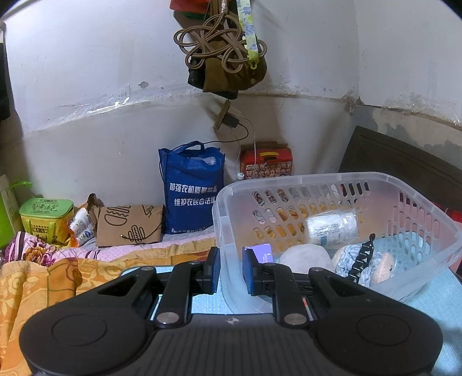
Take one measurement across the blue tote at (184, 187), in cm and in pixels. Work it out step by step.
Physical size ≈ 23.9 cm
Opposite edges: (163, 189), (223, 184)
Size in the image = √((223 - 163)² + (189 - 184)²) = 60 px
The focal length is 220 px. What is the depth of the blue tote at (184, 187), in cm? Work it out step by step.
Distance = focal length · physical size / size in the image = 220 · 23.9 / 60 = 87.6 cm
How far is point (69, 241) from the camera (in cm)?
72.6
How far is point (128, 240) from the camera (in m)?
0.80
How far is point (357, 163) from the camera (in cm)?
105.5
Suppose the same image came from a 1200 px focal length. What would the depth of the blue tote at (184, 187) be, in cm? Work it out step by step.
Distance = focal length · physical size / size in the image = 1200 · 23.9 / 60 = 478.0 cm
